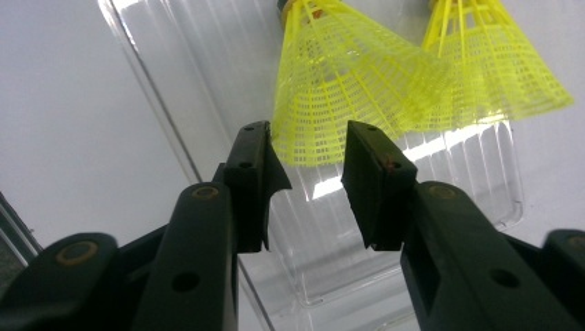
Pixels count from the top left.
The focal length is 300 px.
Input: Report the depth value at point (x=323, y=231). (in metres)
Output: Close to 0.208m.
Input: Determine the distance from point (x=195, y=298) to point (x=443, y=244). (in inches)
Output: It's about 1.9in.
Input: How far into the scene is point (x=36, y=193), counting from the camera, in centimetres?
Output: Depth: 16.1cm.
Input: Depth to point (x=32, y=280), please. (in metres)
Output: I'd say 0.051m.
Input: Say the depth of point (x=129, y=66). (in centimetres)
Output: About 16.5cm.
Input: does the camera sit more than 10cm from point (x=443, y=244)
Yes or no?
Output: No.
